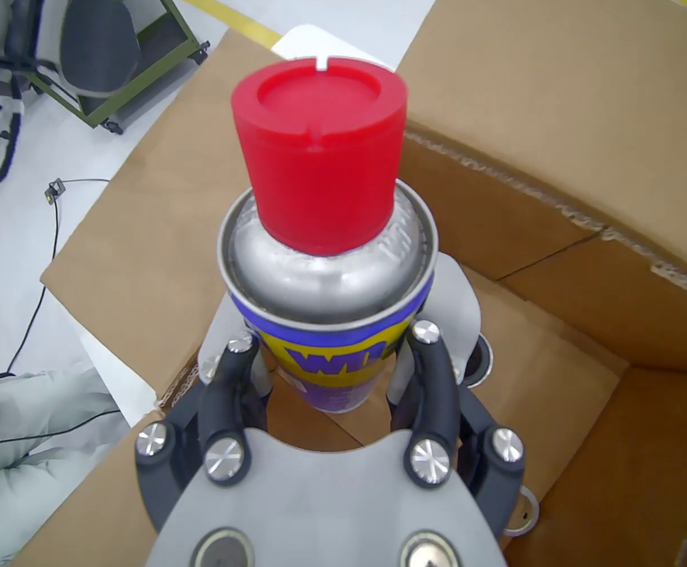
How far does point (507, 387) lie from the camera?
0.868 ft

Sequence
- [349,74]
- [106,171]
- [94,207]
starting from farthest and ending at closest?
[106,171] > [94,207] > [349,74]

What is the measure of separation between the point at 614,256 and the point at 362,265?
170mm

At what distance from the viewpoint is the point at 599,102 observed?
124 mm

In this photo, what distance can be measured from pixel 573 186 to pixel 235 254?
0.549ft

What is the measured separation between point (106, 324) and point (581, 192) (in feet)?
0.948

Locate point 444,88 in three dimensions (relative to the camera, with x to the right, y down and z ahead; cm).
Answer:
(5.9, -11.6, 15.0)

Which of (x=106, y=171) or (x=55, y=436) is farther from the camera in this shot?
(x=106, y=171)

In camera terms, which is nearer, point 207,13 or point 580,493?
point 580,493

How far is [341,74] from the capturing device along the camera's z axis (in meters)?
0.058

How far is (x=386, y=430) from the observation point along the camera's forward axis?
27.8 centimetres

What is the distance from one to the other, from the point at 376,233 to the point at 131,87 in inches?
63.07

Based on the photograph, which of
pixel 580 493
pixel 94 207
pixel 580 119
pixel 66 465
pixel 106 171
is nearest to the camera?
pixel 580 119

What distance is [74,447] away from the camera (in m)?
0.524

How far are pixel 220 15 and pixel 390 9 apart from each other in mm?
852

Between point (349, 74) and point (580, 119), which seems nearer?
point (349, 74)

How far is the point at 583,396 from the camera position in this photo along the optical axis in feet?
0.838

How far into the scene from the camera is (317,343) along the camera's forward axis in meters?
0.075

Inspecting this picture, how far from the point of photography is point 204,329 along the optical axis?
0.537 ft

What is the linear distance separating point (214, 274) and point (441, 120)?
166 millimetres

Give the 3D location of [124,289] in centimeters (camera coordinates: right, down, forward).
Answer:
(-14.1, 0.4, 16.5)

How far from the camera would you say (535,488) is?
251 mm

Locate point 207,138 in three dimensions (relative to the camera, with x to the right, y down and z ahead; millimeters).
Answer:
(-90, -95, 167)
